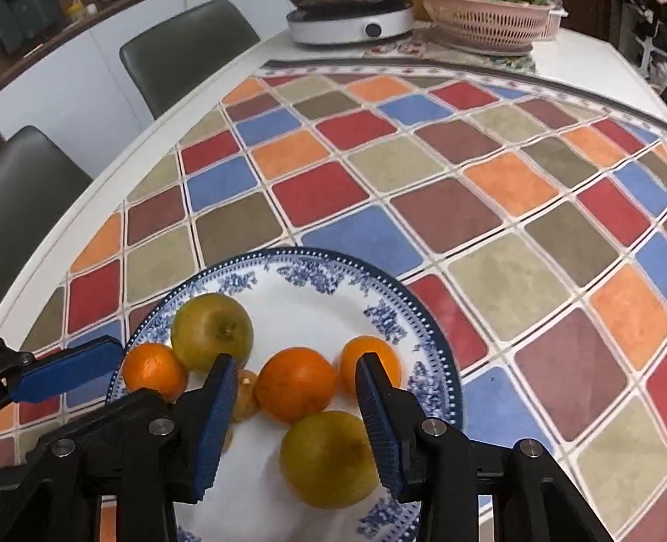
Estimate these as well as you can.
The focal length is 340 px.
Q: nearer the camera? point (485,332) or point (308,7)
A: Point (485,332)
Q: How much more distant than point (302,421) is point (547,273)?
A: 6.6 cm
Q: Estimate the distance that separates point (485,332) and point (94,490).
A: 20.3 cm
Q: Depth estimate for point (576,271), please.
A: 20.3 cm
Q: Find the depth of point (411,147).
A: 30.7 cm
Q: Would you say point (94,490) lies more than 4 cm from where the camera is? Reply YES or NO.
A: YES
